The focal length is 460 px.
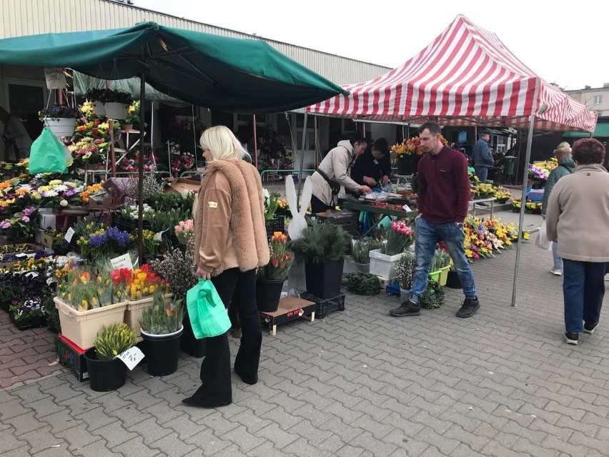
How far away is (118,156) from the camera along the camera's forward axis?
7262 millimetres

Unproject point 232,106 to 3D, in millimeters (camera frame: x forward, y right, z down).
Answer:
(5074, -789, -1334)

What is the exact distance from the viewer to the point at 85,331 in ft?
10.5

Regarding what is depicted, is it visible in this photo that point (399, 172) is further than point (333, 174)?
Yes

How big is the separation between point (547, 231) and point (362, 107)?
272 centimetres

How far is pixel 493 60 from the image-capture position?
5.64 meters

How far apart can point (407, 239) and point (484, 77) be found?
2098 mm

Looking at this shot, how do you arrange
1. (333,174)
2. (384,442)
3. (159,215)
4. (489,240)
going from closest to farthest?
1. (384,442)
2. (159,215)
3. (333,174)
4. (489,240)

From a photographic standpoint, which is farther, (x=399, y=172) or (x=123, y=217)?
(x=399, y=172)

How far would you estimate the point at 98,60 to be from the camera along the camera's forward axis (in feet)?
9.84

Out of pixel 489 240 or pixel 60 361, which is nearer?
pixel 60 361

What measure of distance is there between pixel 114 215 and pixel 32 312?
1.54m

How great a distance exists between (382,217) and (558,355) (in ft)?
10.6

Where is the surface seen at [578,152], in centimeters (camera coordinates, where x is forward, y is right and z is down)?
(429, 254, -70)

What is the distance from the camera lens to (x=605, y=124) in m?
22.3

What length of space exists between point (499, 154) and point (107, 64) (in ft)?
54.0

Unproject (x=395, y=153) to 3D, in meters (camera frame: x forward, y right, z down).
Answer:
(7.75, 1.53, -1.26)

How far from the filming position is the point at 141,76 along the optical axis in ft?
13.4

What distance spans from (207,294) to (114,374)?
992mm

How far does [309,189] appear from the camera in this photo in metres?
5.44

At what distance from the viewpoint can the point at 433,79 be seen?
5.72 m

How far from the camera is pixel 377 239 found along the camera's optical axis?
6.58 m

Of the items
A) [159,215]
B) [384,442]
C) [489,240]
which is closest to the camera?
[384,442]
